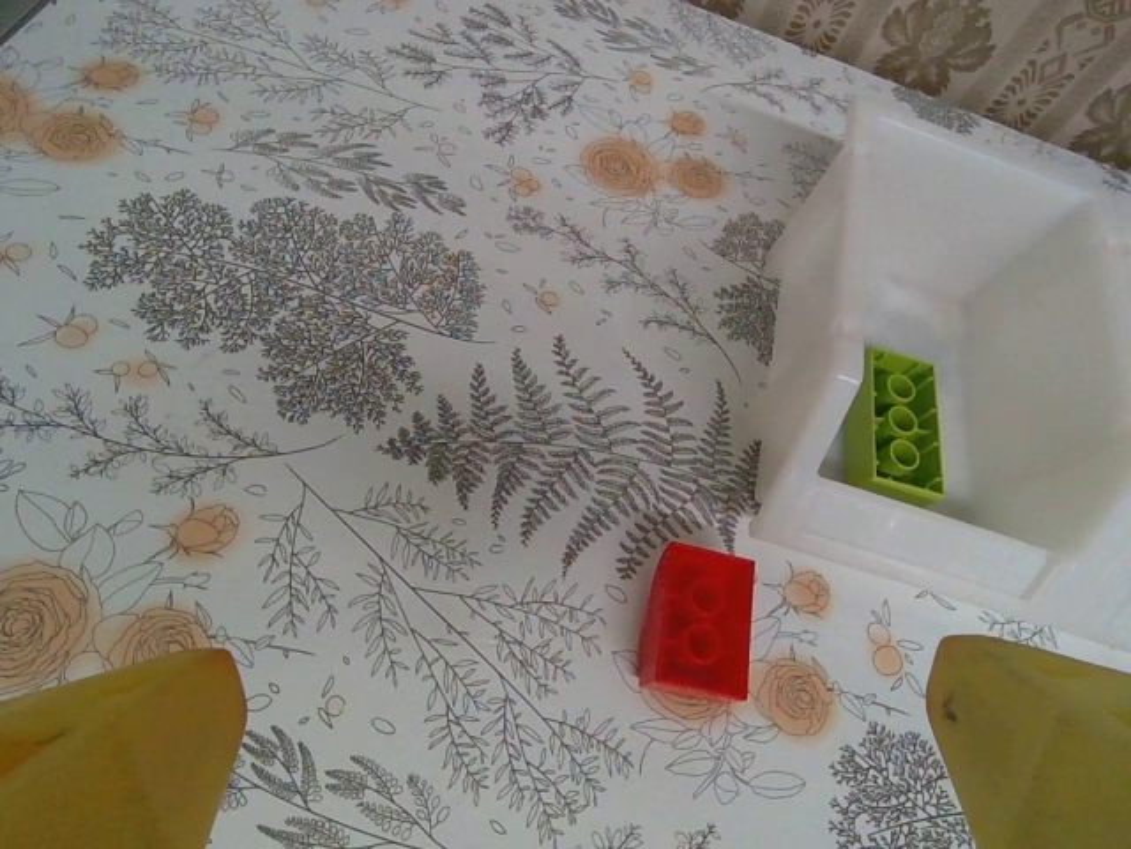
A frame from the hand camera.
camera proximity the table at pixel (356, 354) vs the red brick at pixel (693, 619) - the red brick
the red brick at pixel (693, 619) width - 4 cm
